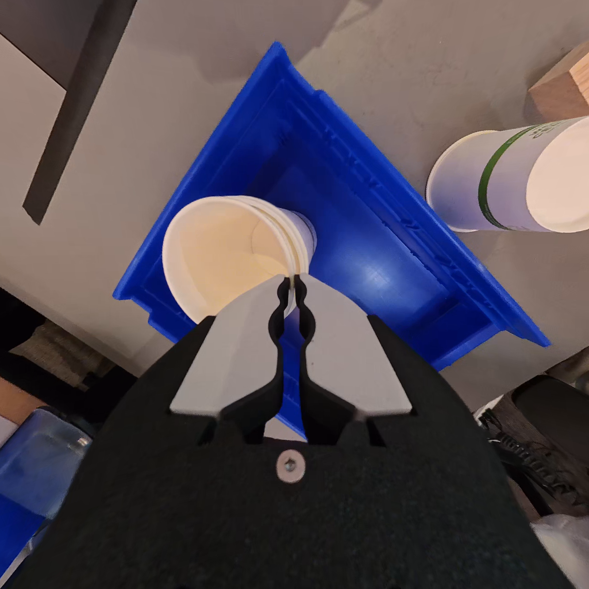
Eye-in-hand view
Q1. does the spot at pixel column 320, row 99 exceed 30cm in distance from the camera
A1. No

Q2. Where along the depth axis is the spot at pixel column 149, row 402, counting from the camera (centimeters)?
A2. 6cm

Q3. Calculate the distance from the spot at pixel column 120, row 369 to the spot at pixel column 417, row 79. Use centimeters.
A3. 59cm

